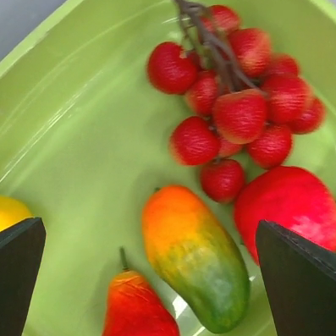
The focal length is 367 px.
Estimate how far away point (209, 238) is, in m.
0.265
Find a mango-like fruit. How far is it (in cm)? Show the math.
Pixel: (195, 256)
Edges: (147, 201), (245, 311)
Size in the image = sqrt((245 - 147)^2 + (311 - 201)^2) = 147 px
True size ≈ 11.0 cm
Depth = focal length * true size / size in the image = 367 * 11.0 / 147 = 27.5 cm
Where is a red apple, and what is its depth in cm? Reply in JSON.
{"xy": [289, 214], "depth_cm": 25.0}
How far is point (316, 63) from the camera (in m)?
0.300
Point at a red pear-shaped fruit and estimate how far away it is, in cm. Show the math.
Pixel: (137, 328)
Edges: (105, 311), (175, 322)
Size in the image = sqrt((175 - 105)^2 + (322 - 311)^2) = 71 px
True size ≈ 5.3 cm
Depth = focal length * true size / size in the image = 367 * 5.3 / 71 = 27.4 cm
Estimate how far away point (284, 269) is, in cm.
11.6
